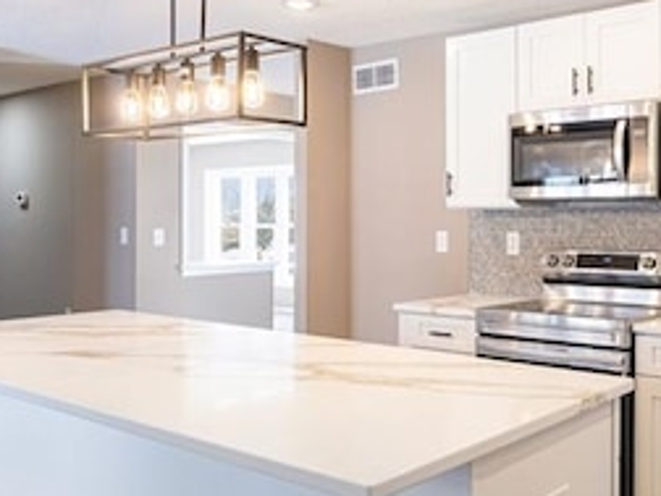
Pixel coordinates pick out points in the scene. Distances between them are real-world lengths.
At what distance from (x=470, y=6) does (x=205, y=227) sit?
20.0 feet

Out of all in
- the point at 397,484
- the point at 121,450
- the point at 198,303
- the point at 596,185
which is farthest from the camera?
the point at 198,303

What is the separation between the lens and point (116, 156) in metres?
6.43

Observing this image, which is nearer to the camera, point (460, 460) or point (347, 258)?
point (460, 460)

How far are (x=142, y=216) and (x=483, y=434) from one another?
5.15 metres

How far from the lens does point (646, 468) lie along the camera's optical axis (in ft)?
9.60

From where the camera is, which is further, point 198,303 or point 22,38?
point 198,303

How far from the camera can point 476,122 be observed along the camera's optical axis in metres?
3.91

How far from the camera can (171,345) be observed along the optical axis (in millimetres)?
2609

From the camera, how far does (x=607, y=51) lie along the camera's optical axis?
3.30 meters

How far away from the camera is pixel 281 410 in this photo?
169 centimetres

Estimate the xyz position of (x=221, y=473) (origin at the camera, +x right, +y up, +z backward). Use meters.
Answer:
(-0.25, -0.56, -2.06)

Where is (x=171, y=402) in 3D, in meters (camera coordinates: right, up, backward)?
(-0.32, -0.33, -1.80)

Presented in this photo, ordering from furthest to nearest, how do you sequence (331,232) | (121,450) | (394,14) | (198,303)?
(198,303) > (331,232) > (394,14) > (121,450)

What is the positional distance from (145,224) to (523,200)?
347 centimetres

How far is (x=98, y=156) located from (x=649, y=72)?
183 inches

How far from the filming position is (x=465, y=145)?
397 cm

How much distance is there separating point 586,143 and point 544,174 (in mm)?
270

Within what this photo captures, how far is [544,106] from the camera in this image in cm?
357

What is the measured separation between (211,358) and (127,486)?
0.42 meters

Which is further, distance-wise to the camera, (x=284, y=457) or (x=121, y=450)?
(x=121, y=450)

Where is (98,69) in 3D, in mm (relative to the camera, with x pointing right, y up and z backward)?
(-703, 568, -2647)

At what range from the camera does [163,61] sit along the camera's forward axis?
2.55m
